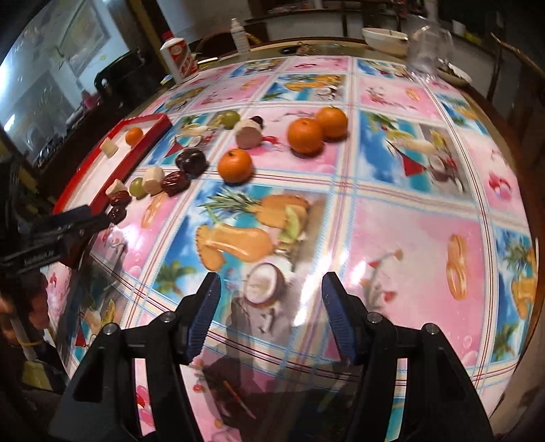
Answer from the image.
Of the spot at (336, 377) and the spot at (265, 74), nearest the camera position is the spot at (336, 377).
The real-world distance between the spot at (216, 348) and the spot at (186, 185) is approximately 0.169 meters.
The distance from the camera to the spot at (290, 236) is 0.158 meters.
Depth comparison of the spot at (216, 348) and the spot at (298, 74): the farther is the spot at (298, 74).
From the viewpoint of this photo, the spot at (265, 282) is 0.144 meters away.
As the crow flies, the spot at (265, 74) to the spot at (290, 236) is 0.372 meters.
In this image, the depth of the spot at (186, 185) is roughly 0.217 meters.
